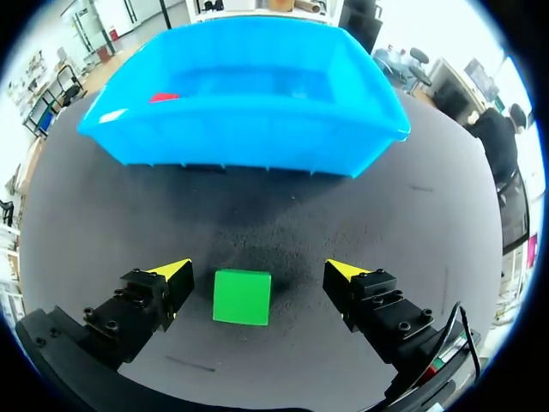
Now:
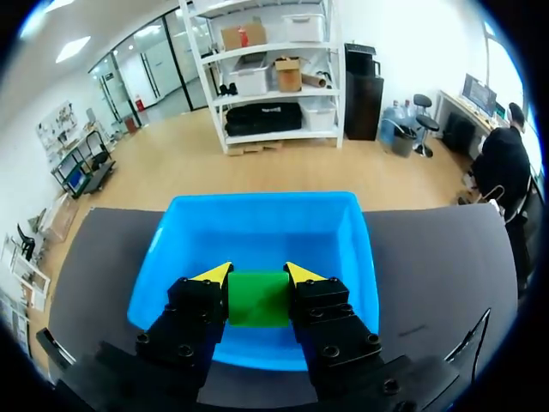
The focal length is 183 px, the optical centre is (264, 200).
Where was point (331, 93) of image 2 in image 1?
[323, 19]
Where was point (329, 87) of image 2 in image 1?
[323, 14]
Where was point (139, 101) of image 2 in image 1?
[113, 31]
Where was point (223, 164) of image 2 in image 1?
hidden
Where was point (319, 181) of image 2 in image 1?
hidden
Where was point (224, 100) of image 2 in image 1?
[207, 15]
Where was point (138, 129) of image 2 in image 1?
[111, 56]
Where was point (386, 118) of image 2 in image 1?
[377, 56]
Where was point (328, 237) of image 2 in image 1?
[318, 75]
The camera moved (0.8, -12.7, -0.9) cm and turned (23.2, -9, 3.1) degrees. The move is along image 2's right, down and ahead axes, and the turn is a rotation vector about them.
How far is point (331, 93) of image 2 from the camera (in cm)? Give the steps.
Same point in image 1: (323, 19)
Lens distortion: too large to triangulate
Depth by eye ≈ 119.2 cm
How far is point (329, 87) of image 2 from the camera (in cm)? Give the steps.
Same point in image 1: (323, 14)
Lens distortion: too large to triangulate
Depth by eye ≈ 120.8 cm
